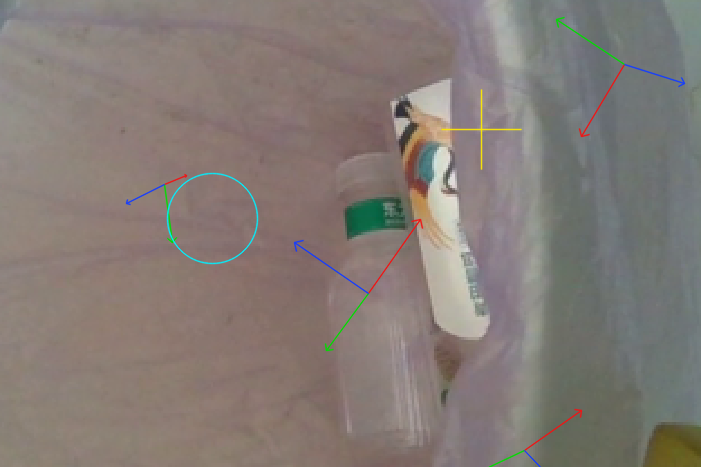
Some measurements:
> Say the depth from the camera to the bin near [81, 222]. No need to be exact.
31 cm
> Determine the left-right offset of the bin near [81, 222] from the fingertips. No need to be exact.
10 cm left
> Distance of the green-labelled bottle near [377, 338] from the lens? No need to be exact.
37 cm
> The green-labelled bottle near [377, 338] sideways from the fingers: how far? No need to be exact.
4 cm right
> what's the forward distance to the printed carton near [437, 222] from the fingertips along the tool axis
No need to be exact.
22 cm
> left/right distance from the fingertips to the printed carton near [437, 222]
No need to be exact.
6 cm right
